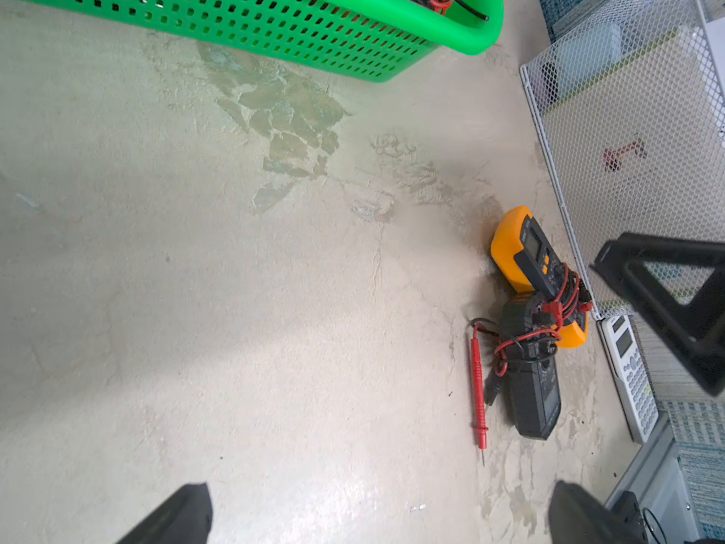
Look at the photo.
Prompt: What lateral direction should the gripper take to approach the dark multimeter @ (535, 386)?
Response: Right.

Prompt: Would the gripper's fingertips be past the red probe @ (480, 386) after a 0.1 meters push forward? (Y/N)
Response: N.

Prompt: Identify the direction, left or right, in which the red probe @ (480, 386) must move to be horizontally centred in the picture.
Response: Left.

Prompt: If we drive the gripper forward 0.4 meters, do the fingertips go past the point where they'd be even with the dark multimeter @ (535, 386)? (Y/N)
Response: Y.

